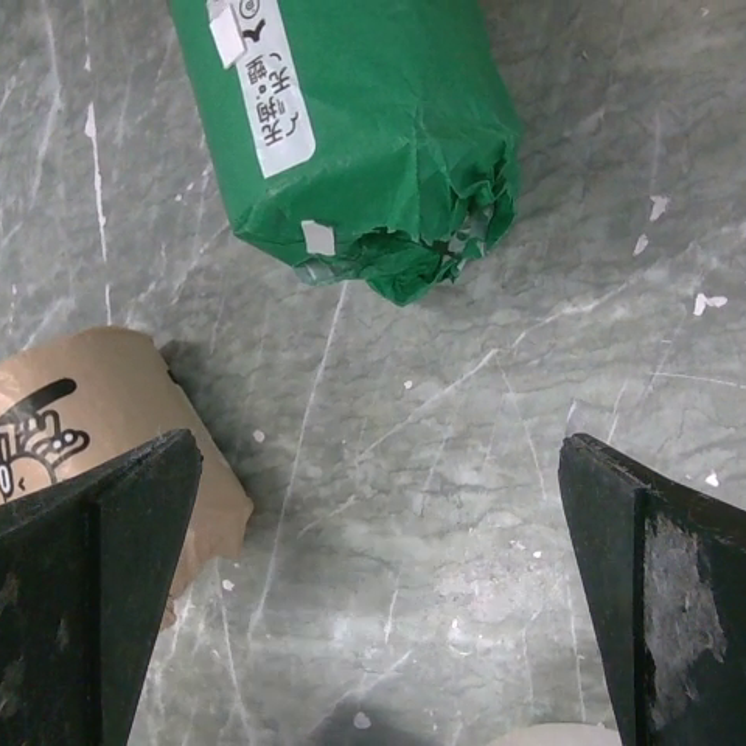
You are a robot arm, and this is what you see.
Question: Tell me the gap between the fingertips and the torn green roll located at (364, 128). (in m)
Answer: ~0.089 metres

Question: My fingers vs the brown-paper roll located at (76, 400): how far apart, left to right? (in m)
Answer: 0.149 metres left

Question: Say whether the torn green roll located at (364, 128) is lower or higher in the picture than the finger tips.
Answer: higher

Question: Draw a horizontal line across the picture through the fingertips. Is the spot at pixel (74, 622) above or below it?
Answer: below

